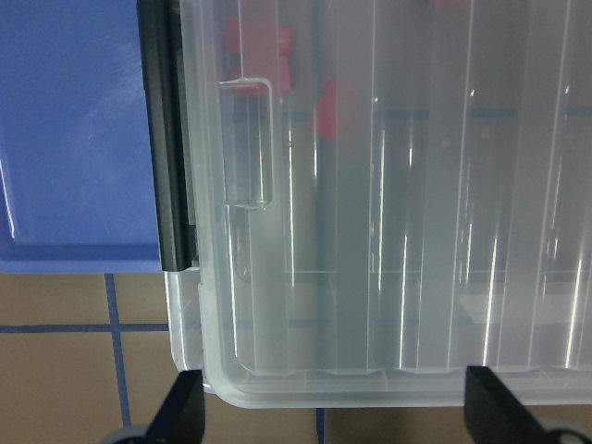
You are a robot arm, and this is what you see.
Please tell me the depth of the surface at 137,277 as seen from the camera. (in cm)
48.1
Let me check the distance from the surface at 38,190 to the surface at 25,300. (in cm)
13.2
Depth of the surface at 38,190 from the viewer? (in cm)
45.6
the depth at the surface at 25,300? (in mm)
488
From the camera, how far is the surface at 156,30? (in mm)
259
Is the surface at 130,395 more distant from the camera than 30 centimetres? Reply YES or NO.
YES.
